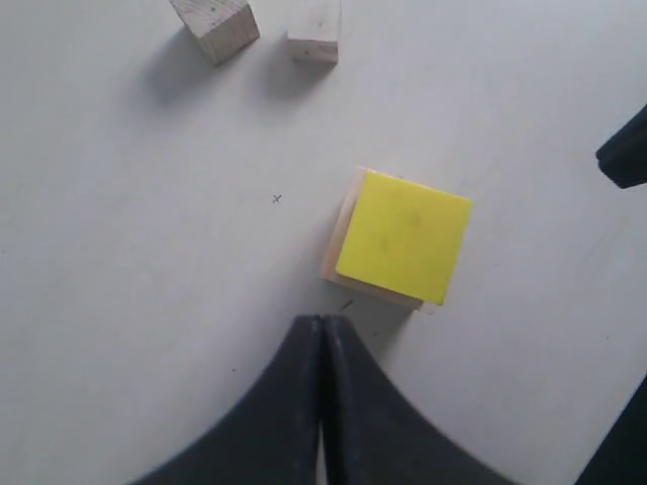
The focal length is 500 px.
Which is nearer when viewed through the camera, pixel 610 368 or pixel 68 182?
pixel 610 368

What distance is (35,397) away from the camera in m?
0.407

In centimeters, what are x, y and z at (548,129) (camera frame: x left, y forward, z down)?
(-18.6, 41.3, -7.4)

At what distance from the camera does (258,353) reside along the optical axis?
0.403m

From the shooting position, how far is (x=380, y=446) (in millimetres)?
67

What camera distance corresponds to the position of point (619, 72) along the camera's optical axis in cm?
41.5

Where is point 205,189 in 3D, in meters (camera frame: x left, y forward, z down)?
(0.098, 0.421, -0.026)

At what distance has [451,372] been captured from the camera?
393mm

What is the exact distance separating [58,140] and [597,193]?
0.453 m

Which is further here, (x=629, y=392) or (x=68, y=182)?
(x=68, y=182)

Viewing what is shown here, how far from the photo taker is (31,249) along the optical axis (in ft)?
1.386

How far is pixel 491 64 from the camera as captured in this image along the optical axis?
16.62 inches

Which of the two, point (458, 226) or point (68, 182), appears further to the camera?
point (68, 182)

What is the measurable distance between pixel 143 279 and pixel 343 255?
219 millimetres

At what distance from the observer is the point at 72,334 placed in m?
0.412

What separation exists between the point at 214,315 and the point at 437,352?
18.1 cm

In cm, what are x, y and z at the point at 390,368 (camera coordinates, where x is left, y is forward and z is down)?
(-5.5, 39.6, 11.8)

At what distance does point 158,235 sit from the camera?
16.47 inches

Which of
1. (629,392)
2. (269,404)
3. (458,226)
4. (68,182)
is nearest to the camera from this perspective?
(269,404)

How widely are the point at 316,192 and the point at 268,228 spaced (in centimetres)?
5.1

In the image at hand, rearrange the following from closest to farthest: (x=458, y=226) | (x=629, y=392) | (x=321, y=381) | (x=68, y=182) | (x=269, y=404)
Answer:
(x=269, y=404), (x=321, y=381), (x=458, y=226), (x=629, y=392), (x=68, y=182)

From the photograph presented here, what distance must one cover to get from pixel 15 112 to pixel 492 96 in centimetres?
41.0

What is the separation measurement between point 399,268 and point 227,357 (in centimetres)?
20.1
